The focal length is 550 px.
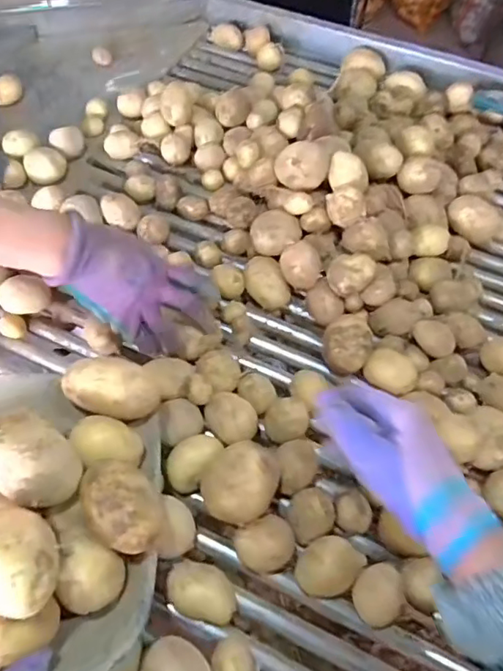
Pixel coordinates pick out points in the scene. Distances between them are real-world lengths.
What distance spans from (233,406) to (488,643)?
27.5cm

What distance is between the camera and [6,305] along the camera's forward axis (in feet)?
1.963

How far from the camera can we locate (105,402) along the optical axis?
451mm

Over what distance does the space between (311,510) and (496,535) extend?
0.174 meters

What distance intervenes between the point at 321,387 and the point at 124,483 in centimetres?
23.7

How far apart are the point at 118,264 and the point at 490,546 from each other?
0.364 metres

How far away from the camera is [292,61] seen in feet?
3.093

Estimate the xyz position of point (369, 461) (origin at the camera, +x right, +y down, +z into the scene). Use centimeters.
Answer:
(8.0, 8.5, 38.5)

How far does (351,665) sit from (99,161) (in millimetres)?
670

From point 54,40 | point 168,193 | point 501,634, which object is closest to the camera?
point 501,634

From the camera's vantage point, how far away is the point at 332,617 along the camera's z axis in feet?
1.626

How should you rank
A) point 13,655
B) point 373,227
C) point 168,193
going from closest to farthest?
point 13,655, point 373,227, point 168,193

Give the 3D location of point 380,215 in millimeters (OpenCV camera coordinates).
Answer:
(154, -144, 663)

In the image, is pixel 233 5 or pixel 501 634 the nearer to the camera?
pixel 501 634

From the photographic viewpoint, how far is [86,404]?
45.1 cm

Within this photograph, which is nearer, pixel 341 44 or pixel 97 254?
pixel 97 254

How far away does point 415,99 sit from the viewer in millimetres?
835

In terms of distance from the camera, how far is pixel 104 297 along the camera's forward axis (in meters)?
0.498

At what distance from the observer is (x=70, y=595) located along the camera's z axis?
0.395m

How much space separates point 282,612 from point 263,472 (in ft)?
0.405

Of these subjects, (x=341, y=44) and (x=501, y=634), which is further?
(x=341, y=44)

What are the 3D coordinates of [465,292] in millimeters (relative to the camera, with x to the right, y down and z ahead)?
(251, -51, 661)

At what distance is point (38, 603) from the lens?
0.350 m
